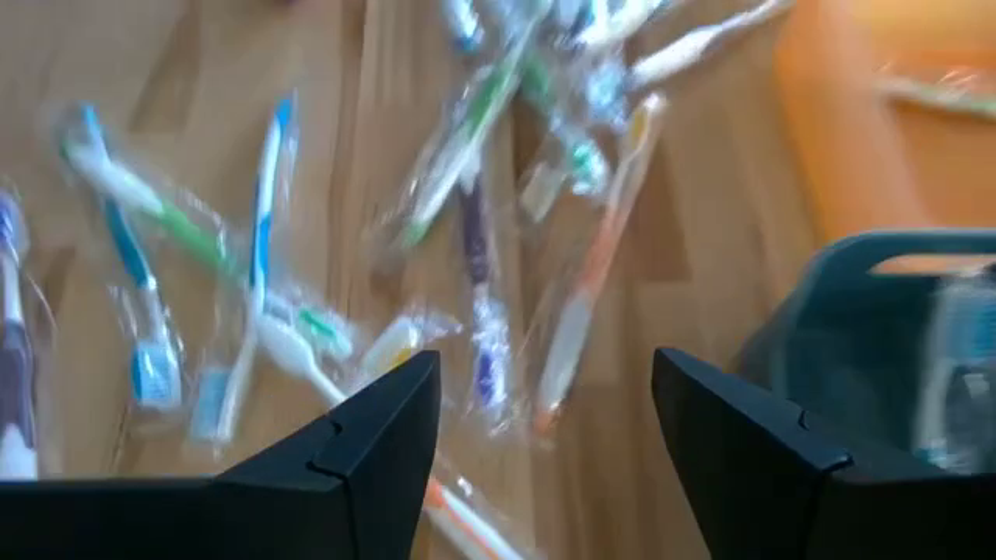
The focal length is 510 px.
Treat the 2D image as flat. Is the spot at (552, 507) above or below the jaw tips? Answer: Below
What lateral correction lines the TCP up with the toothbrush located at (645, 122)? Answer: Right 6.2 centimetres
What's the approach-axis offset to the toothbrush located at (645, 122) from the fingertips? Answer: 18.6 centimetres
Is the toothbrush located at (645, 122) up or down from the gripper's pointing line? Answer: Up
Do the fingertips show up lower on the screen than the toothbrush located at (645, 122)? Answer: Yes
